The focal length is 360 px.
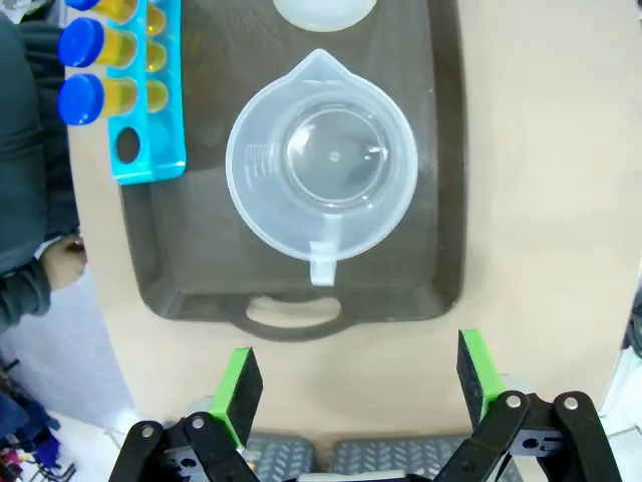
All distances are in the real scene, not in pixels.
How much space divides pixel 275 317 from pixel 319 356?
0.059 meters

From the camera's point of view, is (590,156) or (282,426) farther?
(282,426)

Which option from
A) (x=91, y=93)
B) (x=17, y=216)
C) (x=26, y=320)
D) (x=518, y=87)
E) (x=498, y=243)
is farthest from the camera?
(x=26, y=320)

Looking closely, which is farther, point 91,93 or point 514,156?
point 514,156

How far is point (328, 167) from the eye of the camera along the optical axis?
28.5 cm

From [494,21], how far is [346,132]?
160 mm

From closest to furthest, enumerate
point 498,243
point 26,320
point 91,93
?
1. point 91,93
2. point 498,243
3. point 26,320

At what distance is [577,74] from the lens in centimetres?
23.8

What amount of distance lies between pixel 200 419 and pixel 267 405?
11.91 inches

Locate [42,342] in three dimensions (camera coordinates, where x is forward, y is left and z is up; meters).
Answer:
(1.657, 1.676, -0.571)

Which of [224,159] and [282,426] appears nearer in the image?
[224,159]

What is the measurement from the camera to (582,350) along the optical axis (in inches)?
12.37

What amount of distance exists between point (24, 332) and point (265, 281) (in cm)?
230.8

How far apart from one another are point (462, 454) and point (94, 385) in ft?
7.268

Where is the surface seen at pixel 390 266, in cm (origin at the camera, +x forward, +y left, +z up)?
(30.5, -5.7, -1.7)

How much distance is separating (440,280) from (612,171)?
0.201 metres

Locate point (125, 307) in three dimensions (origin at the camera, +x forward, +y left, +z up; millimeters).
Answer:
(355, 216, -66)

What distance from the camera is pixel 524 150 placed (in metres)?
0.266

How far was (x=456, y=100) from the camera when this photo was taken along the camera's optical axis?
24.0 cm

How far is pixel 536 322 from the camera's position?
0.311 metres

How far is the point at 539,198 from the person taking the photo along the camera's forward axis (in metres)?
0.277

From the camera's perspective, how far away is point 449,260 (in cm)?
28.5

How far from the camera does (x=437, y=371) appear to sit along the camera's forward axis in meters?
0.337
